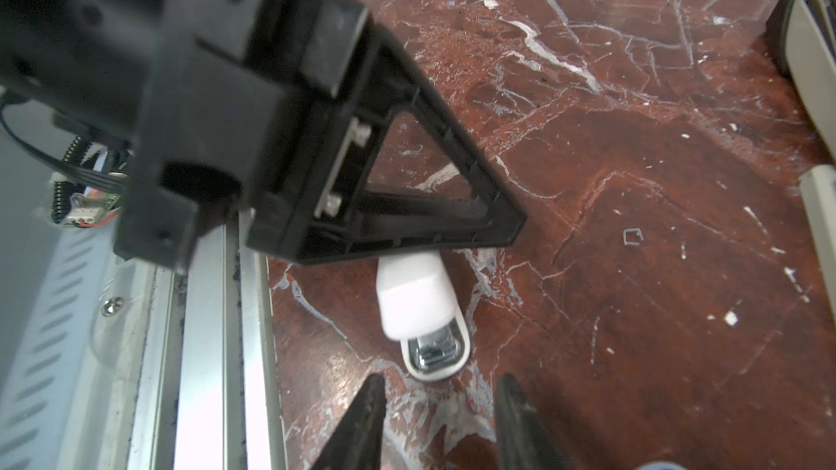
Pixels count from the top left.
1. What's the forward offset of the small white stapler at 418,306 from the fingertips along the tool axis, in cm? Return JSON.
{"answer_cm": 2.4}
